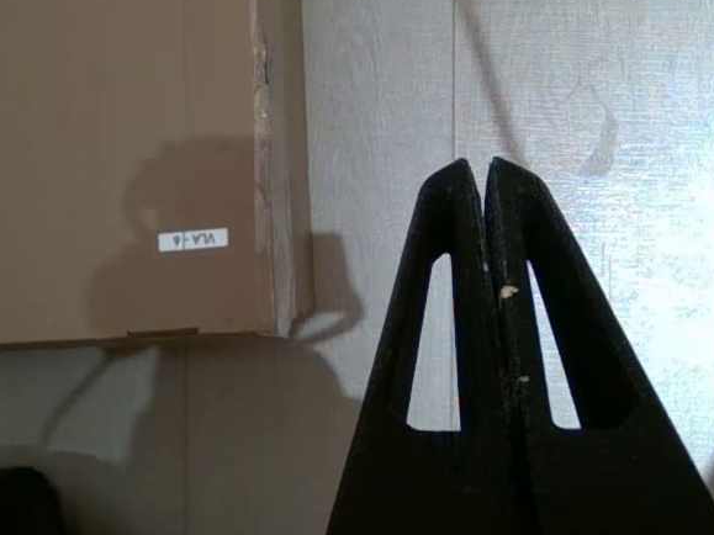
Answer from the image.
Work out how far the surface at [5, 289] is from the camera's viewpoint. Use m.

0.504 metres

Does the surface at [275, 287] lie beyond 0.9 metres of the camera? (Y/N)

N

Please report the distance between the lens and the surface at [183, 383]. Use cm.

65.4 centimetres

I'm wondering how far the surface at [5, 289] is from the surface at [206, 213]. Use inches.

5.1 inches

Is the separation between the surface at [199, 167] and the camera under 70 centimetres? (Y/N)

Y

